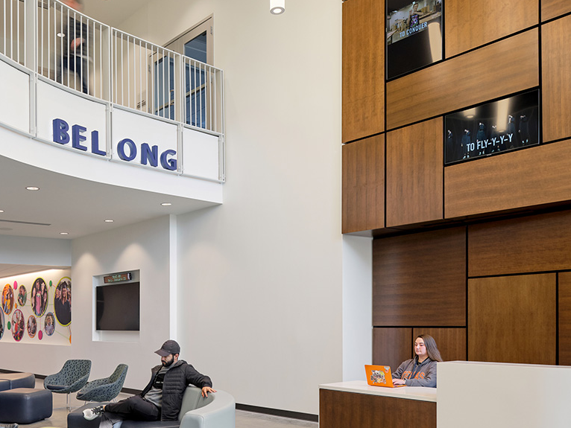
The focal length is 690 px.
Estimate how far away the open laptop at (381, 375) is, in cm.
684.0
